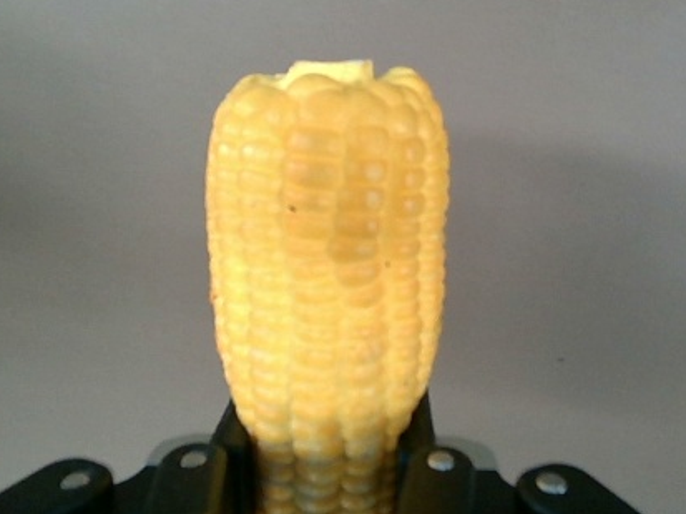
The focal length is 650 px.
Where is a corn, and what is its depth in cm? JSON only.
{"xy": [329, 153], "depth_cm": 10.9}
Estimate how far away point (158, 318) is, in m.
0.45
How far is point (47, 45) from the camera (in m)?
0.41
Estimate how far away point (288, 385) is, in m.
0.12
